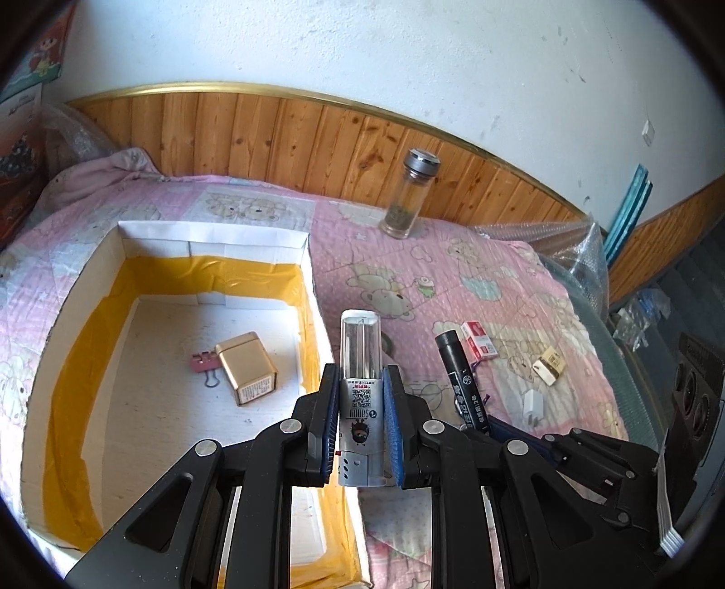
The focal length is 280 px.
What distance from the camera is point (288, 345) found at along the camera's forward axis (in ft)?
1.046

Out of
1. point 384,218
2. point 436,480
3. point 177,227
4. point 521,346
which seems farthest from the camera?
point 384,218

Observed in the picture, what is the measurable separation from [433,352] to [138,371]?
37.7 cm

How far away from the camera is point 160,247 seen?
0.241 m

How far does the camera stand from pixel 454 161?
1.933ft

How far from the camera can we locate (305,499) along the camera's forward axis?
0.204m

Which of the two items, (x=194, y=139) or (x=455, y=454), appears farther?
(x=194, y=139)

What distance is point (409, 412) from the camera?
3.48 inches

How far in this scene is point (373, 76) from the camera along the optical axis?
0.435 metres

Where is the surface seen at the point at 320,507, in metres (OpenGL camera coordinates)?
(-0.035, -0.186, -0.199)

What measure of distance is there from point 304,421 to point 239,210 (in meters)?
0.497

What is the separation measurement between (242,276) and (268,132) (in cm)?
38.4

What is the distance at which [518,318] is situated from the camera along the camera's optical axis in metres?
0.506

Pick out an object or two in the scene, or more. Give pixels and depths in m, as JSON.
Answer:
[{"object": "pink bed", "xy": [476, 281], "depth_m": 0.550}]

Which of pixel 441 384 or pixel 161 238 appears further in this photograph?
pixel 441 384

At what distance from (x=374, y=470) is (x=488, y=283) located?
0.554 meters

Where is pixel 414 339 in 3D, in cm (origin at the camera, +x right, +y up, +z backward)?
(7.9, -5.5, -38.6)

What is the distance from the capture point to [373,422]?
0.345 feet
